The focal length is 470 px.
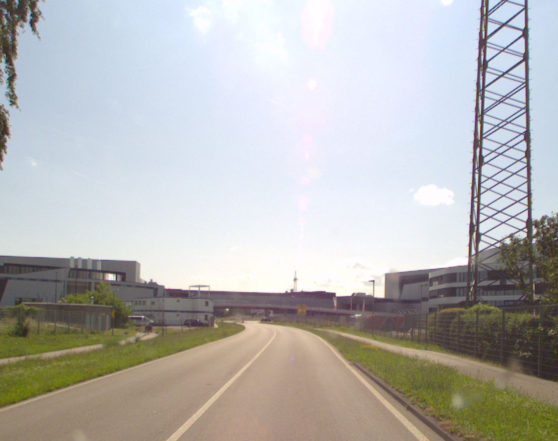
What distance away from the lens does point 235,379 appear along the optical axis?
11.1 metres

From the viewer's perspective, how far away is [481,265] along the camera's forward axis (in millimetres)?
31007

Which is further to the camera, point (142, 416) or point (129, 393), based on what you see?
point (129, 393)

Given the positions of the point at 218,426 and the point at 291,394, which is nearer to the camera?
the point at 218,426

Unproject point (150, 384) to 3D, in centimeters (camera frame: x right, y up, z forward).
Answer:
(-298, -375, 1045)

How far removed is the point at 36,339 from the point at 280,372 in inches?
1121

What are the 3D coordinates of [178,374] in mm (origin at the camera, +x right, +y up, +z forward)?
(-2731, -4139, 12277)

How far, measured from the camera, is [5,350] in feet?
80.9

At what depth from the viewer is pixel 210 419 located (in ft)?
22.3

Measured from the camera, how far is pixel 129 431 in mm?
6002

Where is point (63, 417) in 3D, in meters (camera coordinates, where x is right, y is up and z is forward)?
(-3.37, -3.03, 6.97)

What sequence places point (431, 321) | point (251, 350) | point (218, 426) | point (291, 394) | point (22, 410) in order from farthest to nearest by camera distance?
point (431, 321)
point (251, 350)
point (291, 394)
point (22, 410)
point (218, 426)

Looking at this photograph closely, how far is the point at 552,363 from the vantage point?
41.8ft

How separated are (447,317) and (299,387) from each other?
14.4 m

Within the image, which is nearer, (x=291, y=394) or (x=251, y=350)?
(x=291, y=394)

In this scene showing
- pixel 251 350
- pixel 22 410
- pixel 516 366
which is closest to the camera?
pixel 22 410

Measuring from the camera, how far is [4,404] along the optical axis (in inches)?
312

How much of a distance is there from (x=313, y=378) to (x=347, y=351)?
7.97 metres

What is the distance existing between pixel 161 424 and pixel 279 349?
16137 millimetres

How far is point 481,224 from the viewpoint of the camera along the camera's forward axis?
2839 cm

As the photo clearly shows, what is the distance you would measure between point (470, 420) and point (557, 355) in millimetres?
8493

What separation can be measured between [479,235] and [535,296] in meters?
18.6

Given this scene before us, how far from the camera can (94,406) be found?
7948 millimetres
